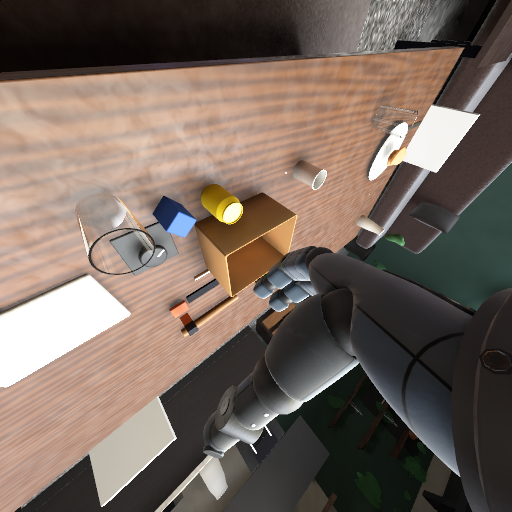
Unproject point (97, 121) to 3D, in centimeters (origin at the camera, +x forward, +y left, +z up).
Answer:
(23.5, 19.0, 16.1)

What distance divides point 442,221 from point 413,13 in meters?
2.295

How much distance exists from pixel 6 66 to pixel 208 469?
410.5 cm

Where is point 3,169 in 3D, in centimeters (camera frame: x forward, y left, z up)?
(21.1, 27.1, 9.3)

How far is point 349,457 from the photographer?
13.134 ft

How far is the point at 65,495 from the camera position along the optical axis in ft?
7.627

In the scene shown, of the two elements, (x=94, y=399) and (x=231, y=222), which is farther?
(x=94, y=399)

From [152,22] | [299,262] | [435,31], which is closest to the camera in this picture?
[299,262]

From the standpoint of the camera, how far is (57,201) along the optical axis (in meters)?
0.256

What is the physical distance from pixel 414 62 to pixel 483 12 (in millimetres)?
2765

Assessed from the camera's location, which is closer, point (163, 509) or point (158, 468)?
point (163, 509)

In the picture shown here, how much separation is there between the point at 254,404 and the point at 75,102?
1.085 ft

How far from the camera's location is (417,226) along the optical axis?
3320mm

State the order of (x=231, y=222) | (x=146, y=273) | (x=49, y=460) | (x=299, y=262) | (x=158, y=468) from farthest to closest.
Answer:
(x=158, y=468), (x=49, y=460), (x=146, y=273), (x=231, y=222), (x=299, y=262)

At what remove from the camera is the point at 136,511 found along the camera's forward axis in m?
2.263

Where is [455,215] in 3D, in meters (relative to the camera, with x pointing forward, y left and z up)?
(2.870, -2.909, 0.590)

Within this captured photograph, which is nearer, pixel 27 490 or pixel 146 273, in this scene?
pixel 146 273

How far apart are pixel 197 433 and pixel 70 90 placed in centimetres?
366.5

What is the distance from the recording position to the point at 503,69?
203.5 cm

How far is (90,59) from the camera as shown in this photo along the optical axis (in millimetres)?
670

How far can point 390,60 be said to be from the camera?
1.726ft

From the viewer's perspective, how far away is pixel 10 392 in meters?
0.379

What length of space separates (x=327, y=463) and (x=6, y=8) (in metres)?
6.266
